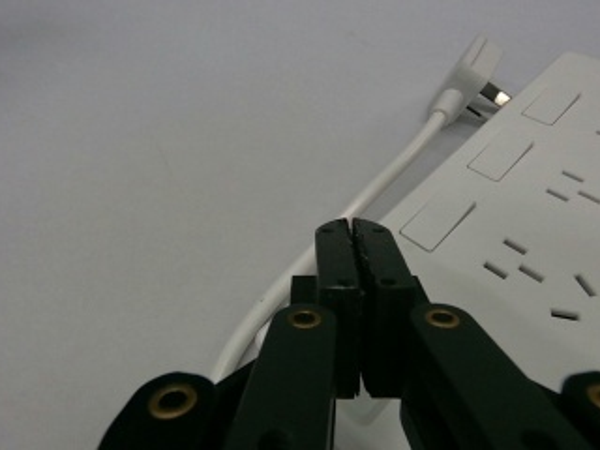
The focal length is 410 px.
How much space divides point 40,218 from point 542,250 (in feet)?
0.730

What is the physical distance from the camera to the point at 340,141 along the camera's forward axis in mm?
216

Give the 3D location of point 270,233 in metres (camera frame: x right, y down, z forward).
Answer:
(-0.013, 0.004, 0.182)

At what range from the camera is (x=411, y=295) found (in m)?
0.073

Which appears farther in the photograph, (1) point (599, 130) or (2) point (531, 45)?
(2) point (531, 45)

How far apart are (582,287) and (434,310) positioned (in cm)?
8.4

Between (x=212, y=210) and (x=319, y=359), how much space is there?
0.144 meters

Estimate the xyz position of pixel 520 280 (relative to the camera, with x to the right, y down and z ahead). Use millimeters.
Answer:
(70, 18, 127)

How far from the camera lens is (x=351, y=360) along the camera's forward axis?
0.076 metres

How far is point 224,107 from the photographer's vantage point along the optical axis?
0.814ft

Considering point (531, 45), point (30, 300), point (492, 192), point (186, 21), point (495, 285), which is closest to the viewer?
point (495, 285)

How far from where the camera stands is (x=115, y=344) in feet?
0.517

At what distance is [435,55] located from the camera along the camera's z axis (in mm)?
258

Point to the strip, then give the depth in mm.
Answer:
(576, 209), 141 mm

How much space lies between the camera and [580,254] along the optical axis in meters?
0.130

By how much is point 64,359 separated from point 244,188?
0.103 meters

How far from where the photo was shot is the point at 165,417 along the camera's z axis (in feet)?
0.178
